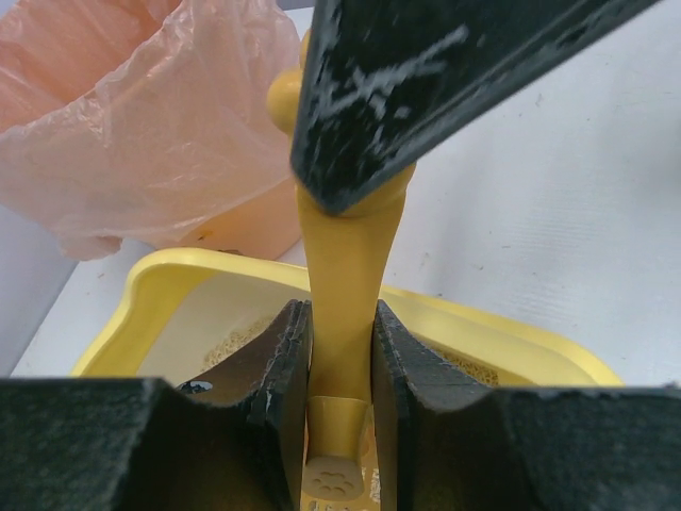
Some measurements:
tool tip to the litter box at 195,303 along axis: 125 mm.
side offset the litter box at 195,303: Left by 132 mm.
